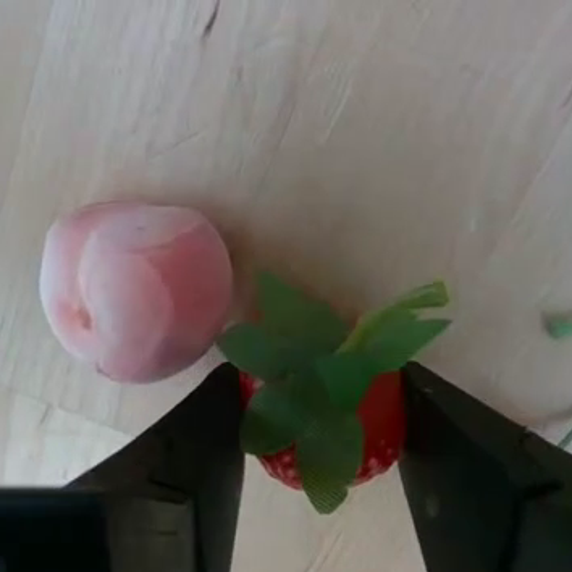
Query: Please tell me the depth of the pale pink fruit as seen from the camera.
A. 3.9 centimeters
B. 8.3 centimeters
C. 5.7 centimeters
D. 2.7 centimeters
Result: B
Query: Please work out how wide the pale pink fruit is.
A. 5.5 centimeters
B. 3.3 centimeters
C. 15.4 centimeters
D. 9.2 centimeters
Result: B
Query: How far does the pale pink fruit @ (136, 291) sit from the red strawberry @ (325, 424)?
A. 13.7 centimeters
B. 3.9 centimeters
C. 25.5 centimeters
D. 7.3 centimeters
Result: B
